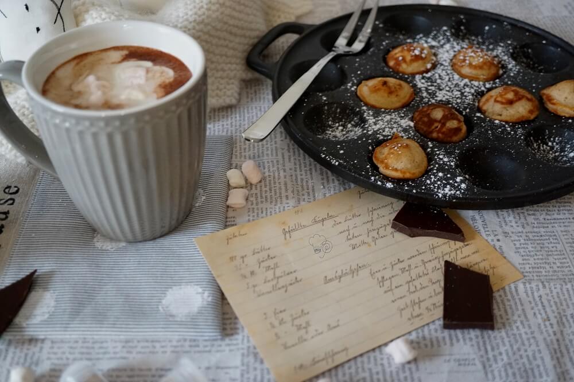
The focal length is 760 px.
Q: Please tell me the depth of the mini pancake at (509, 104) as seen from the camera.
A: 50.7 centimetres
Q: Which object lies further away from the lens, the fork handle at (284, 103) or the surface at (44, 262)?
A: The fork handle at (284, 103)
Q: How far into the scene is the broken chocolate shard at (426, 222), counting from the camera?
A: 45.7 centimetres
Q: Range to the surface at (73, 62)?
A: 40.9 centimetres
